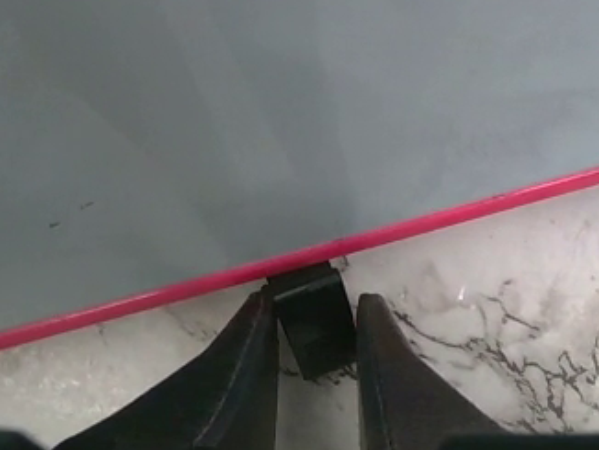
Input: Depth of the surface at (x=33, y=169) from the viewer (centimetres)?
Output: The camera is 16.4 centimetres from the surface at (x=33, y=169).
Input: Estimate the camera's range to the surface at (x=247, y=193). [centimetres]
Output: It's 16.8 centimetres away.
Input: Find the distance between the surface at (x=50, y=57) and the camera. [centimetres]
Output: 16.2 centimetres from the camera.
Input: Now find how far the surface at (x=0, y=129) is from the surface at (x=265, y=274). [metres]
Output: The distance is about 0.066 metres.
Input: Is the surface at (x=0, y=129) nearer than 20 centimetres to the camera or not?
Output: yes
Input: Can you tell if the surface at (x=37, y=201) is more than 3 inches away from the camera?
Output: yes
